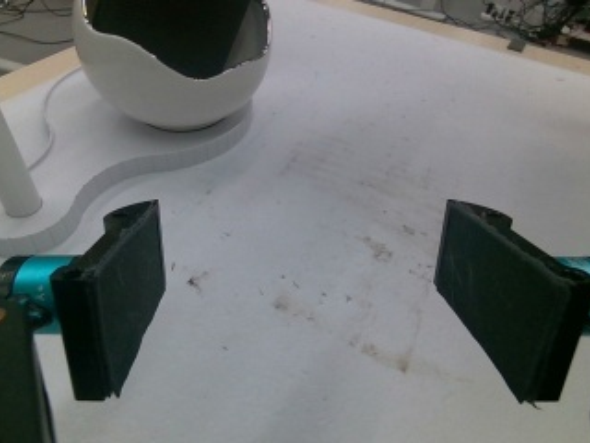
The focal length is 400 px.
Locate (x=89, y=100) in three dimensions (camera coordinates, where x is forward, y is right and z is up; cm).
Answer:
(31.3, -16.8, 9.9)

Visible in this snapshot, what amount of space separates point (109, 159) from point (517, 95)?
16.16 inches

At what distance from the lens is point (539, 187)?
328 mm

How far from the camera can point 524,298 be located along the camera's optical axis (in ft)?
0.26

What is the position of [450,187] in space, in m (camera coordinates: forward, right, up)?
(0.313, 0.118, 0.026)

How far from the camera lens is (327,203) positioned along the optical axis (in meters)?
0.28

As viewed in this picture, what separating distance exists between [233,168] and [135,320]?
0.718 ft

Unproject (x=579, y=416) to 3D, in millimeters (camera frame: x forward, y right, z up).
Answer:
(201, 136, -93)

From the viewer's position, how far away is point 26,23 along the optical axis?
182.1 centimetres

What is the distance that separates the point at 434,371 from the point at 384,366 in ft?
0.08

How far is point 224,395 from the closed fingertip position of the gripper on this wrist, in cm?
10.5

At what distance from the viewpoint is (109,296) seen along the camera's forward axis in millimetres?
73

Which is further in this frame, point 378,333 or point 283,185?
point 283,185

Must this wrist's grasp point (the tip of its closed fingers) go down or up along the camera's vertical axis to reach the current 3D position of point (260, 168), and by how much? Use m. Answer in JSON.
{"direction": "up", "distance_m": 0.047}

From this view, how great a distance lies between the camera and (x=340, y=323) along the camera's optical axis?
0.22 m

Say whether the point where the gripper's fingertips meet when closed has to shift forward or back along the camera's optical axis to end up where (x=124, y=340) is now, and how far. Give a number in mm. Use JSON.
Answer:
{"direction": "back", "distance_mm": 35}

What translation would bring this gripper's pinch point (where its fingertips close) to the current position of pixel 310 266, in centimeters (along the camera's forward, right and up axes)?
(12.8, 0.8, -2.0)

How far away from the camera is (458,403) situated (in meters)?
0.20

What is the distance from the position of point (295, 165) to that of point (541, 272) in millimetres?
241

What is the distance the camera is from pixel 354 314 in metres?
0.22

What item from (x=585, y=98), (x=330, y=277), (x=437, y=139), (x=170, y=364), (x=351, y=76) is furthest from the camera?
(x=585, y=98)

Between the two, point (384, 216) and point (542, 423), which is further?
point (384, 216)

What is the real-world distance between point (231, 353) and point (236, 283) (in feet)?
0.14

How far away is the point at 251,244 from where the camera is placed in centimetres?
24.7

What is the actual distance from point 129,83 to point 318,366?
0.650 ft

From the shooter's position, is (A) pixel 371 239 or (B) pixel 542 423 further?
(A) pixel 371 239

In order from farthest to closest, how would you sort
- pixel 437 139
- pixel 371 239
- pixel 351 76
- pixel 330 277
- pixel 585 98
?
pixel 585 98 → pixel 351 76 → pixel 437 139 → pixel 371 239 → pixel 330 277
